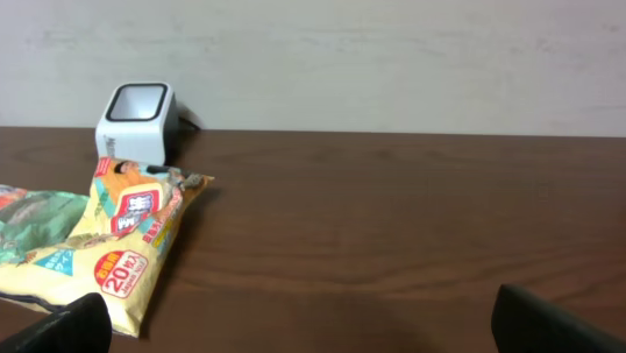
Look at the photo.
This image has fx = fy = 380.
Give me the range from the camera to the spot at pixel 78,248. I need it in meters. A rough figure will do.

The spot at pixel 78,248 sits about 0.29 meters away.

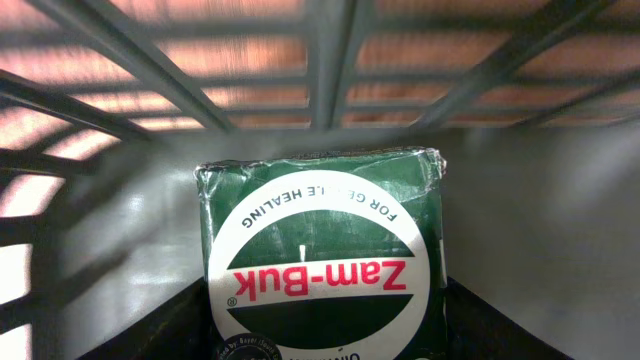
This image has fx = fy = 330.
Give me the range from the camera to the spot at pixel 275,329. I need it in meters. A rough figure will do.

The spot at pixel 275,329 sits about 0.08 meters away.

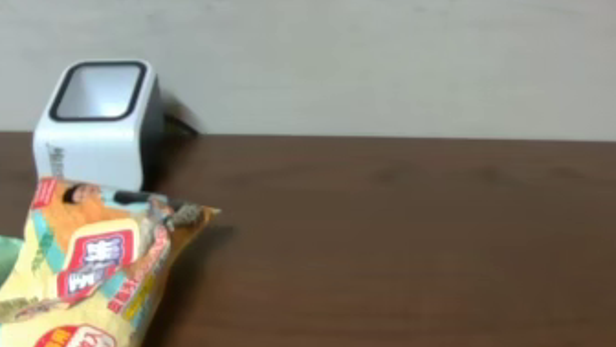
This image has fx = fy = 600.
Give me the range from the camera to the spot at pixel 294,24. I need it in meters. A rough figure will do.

The spot at pixel 294,24 sits about 0.59 meters away.

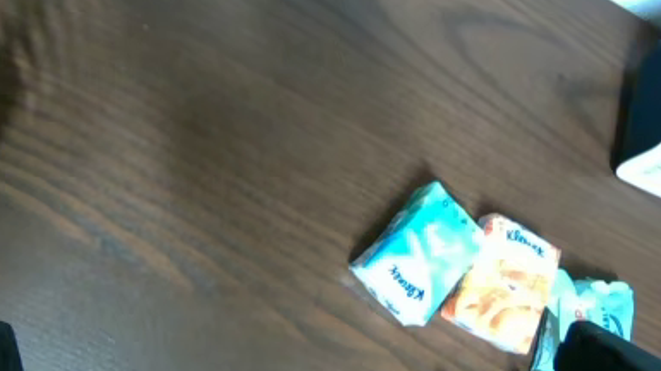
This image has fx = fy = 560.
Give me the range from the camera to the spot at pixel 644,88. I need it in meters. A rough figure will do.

The spot at pixel 644,88 sits about 0.45 meters away.

